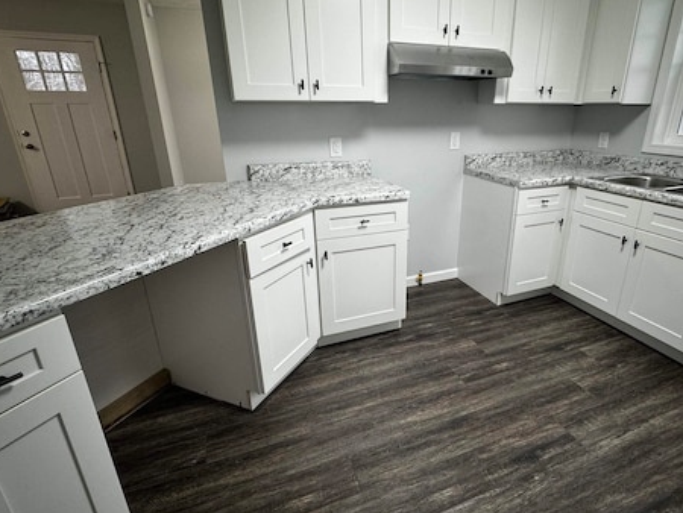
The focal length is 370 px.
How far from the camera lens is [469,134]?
2.69 m

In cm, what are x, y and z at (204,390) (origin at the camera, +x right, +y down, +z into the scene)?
(-65, 66, 194)

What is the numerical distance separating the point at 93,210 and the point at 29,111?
12.7ft

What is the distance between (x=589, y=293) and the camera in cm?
228

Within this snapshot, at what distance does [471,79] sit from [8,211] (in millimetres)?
5000

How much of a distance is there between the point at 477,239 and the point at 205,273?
195 cm

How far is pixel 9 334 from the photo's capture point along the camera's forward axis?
0.94 m

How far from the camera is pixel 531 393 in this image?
5.77ft

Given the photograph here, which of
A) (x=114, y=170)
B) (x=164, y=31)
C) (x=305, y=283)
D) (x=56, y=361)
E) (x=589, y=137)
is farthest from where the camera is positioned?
(x=114, y=170)

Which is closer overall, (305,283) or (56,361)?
(56,361)

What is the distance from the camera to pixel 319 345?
228cm

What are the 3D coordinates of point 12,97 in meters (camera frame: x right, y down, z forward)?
(-3.44, -1.71, 4.47)

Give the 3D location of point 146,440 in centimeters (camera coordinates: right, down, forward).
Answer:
(-81, 79, 173)

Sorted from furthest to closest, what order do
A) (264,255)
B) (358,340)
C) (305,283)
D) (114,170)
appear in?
(114,170) > (358,340) > (305,283) > (264,255)

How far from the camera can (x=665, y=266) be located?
1.79 m

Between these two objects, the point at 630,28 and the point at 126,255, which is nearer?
the point at 126,255

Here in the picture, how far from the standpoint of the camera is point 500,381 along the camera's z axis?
1.86 metres

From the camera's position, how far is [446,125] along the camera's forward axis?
262 cm

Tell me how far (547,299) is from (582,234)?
23.5 inches

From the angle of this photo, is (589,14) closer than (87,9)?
Yes

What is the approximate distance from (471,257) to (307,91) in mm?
1708

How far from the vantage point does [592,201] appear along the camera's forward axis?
217 centimetres

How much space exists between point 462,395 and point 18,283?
5.65 ft
